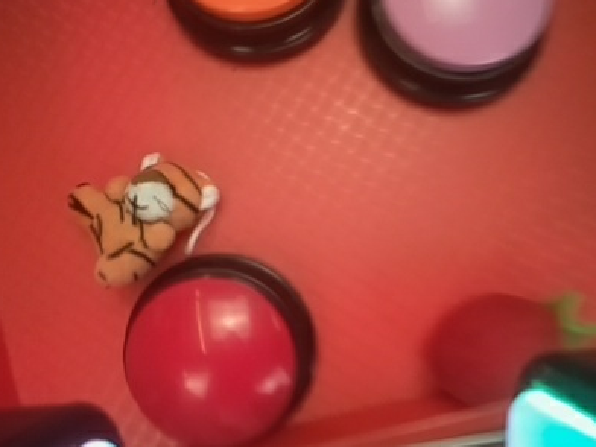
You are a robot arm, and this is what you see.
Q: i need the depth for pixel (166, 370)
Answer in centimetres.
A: About 19.4 centimetres from the camera.
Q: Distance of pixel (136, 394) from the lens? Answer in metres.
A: I'd estimate 0.200 metres.
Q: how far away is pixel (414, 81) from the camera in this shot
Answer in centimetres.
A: Roughly 21.6 centimetres from the viewpoint.
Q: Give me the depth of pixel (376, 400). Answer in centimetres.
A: Somewhere near 21.9 centimetres.
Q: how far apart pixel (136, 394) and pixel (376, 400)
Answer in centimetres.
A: Looks like 10.3 centimetres.
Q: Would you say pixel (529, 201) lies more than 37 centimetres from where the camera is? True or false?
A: false
